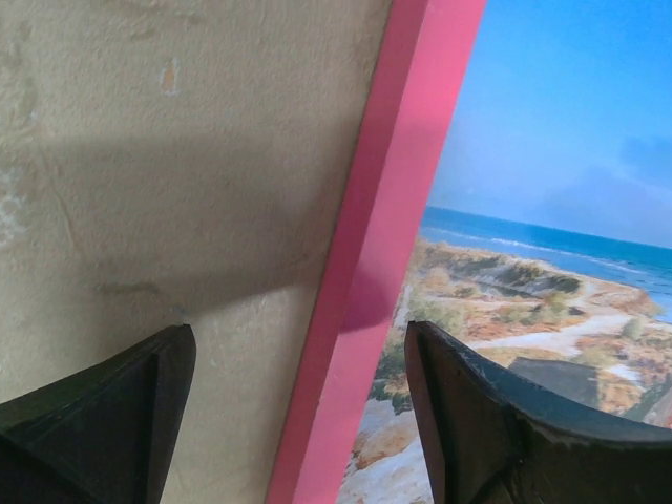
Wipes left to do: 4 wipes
**Question:** Which is farther away in this picture, the pink rail near (376, 242) or pixel (128, 66)?
**Answer:** pink rail near (376, 242)

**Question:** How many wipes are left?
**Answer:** 4 wipes.

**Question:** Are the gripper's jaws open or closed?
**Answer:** Open.

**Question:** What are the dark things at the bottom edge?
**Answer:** They look like the two fingers of the gripper.

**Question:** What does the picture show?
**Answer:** Two dark gripper fingers are in front of a beige wall and a pinkish-red edged picture of a sandy, scrubby coast with blue sea and sky.

**Question:** Compute the norm of the vector from the pink rail near (376, 242) to pixel (43, 196). (in cm)
**Answer:** 9.9

